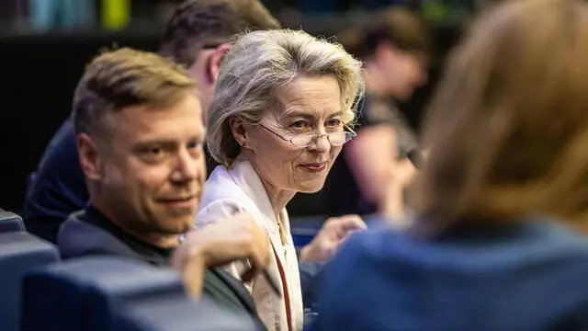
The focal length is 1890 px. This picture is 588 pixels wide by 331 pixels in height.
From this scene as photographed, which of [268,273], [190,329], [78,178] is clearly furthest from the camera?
[78,178]

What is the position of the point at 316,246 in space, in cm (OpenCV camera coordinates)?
(4, 16, 367)

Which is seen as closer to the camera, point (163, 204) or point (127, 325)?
point (127, 325)

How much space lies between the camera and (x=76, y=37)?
7.82 meters

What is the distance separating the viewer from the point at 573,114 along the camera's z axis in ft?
6.10

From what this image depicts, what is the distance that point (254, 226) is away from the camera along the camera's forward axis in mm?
2528

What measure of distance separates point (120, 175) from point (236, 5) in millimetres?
1917

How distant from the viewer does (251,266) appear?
2.87 meters

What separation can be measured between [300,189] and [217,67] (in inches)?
37.8

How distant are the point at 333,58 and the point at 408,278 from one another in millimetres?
1555

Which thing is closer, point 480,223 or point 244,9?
point 480,223

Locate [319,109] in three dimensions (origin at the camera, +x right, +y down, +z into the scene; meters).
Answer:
(0.05, -0.10, 3.39)

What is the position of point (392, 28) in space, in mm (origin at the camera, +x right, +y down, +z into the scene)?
(406, -561, 7748)

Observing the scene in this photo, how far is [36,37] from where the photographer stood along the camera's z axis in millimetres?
7736

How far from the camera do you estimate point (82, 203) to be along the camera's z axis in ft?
14.3

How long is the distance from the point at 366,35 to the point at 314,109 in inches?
173

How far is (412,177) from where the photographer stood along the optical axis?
81.9 inches

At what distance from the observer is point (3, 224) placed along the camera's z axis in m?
2.79

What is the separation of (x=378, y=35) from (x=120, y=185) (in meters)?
5.20

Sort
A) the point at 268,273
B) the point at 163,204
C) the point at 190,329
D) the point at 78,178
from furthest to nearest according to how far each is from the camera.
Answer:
1. the point at 78,178
2. the point at 268,273
3. the point at 163,204
4. the point at 190,329

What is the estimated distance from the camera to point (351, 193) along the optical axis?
6.25 metres

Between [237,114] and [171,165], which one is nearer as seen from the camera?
[171,165]

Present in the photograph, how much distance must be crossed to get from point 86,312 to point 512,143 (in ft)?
1.60
